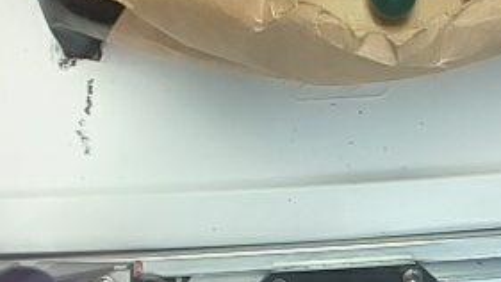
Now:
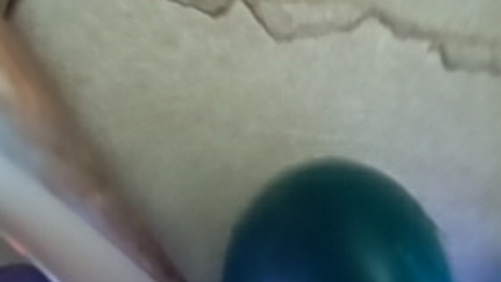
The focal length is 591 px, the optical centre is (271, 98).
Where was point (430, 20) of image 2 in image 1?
out of view
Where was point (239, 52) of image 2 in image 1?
out of view
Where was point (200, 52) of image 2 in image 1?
out of view
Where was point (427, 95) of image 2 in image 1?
out of view
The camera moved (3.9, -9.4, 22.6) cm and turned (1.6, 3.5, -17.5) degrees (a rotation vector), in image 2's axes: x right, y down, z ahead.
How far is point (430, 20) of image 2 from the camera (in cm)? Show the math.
Match in image 1: out of view, so can't triangulate
Depth by eye ~ 7.2 cm
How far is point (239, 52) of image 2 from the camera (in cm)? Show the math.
Match in image 1: out of view, so can't triangulate
Depth by eye ~ 7.0 cm
